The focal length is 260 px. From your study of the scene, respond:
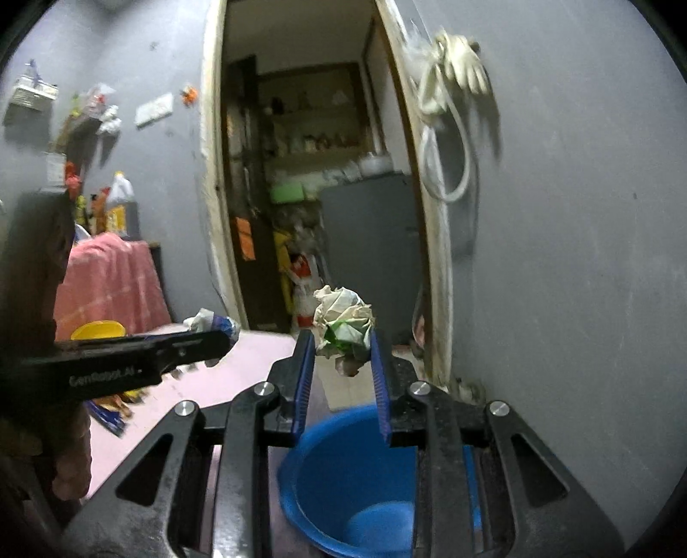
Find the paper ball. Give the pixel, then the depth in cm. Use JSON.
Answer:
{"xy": [344, 320], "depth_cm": 11.7}

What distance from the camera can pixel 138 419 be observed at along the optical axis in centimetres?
22.5

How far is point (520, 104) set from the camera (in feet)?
1.335

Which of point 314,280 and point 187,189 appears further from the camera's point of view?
point 314,280

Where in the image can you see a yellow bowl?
(97, 331)

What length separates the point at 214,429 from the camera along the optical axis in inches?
2.39

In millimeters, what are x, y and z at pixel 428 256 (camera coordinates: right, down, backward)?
(309, -59, -872)

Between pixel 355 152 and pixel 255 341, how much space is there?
6.143 ft

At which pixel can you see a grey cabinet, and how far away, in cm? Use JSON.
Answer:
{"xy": [369, 232], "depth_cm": 115.3}

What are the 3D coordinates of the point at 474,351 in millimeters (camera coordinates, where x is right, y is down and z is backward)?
(501, 288, -848)

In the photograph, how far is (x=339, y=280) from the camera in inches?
46.37

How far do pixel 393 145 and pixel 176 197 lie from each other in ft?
4.378

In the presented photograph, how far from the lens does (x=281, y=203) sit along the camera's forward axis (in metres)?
1.844

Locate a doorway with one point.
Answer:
[309,193]

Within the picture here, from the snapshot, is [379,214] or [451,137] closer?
[451,137]

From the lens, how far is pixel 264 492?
0.142ft

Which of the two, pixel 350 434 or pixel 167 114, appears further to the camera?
pixel 167 114

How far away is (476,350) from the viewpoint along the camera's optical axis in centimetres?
83.6

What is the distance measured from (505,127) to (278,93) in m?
1.958

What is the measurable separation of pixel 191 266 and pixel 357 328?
0.818 m

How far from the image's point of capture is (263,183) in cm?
156.2
